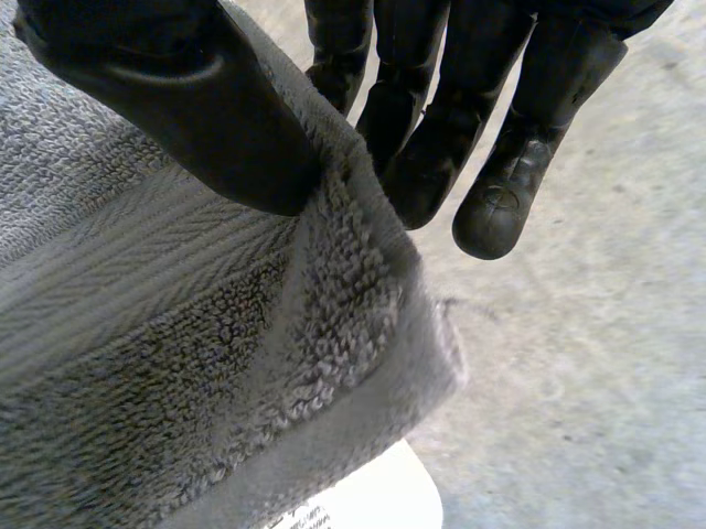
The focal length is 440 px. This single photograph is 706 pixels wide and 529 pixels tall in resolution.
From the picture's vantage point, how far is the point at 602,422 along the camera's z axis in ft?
1.879

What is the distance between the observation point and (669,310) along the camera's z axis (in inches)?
20.69

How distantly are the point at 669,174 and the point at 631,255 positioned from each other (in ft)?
0.335

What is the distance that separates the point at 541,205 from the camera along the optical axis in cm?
56.8

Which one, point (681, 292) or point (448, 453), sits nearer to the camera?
point (681, 292)

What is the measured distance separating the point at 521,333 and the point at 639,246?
0.595 ft

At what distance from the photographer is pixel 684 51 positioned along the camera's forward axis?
0.485 meters

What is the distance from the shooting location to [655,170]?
512 mm

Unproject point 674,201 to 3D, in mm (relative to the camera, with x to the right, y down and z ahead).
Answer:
(385, -71, 509)

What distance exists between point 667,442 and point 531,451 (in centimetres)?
16.5

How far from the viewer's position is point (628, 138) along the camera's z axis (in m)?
0.518

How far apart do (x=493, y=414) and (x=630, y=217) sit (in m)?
0.323

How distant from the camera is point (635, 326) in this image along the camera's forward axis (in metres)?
0.542

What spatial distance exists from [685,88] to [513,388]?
42.3 centimetres

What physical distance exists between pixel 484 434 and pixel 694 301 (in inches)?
12.64

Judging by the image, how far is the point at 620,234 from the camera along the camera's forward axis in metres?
0.536

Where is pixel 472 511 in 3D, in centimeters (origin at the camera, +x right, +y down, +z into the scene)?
(18.9, 38.4, 65.8)

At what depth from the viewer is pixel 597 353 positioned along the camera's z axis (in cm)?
56.5

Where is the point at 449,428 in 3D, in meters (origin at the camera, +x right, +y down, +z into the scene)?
(0.151, 0.253, 0.654)

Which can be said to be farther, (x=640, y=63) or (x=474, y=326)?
(x=474, y=326)
